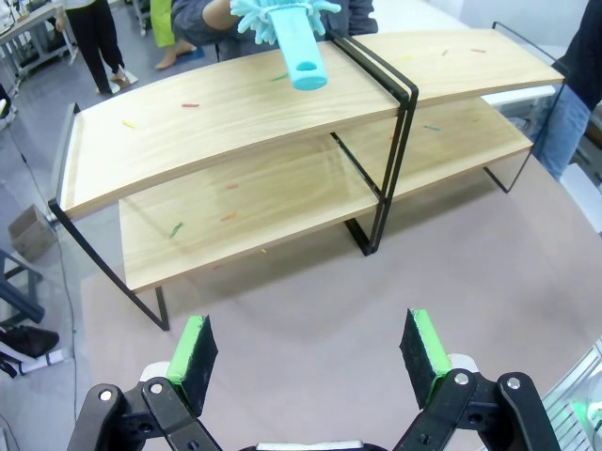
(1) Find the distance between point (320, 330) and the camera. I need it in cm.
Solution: 56.7 cm
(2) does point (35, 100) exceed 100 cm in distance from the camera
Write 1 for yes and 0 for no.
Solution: 1
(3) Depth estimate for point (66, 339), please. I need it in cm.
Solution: 127.4 cm
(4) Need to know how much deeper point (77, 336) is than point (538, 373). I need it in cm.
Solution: 79.2 cm
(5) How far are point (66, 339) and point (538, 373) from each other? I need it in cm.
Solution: 174.6 cm
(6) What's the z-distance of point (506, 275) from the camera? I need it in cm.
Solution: 61.0 cm
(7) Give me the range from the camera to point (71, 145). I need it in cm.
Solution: 34.7 cm
